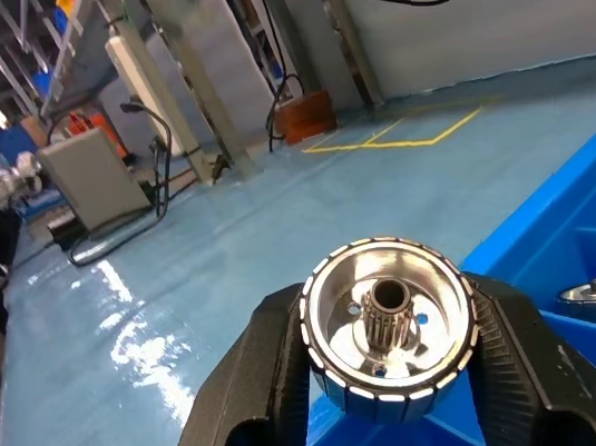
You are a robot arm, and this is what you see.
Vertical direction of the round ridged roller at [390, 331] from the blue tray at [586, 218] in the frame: down
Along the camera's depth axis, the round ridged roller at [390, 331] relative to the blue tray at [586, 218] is closer.
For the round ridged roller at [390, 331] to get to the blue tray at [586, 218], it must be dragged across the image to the right.
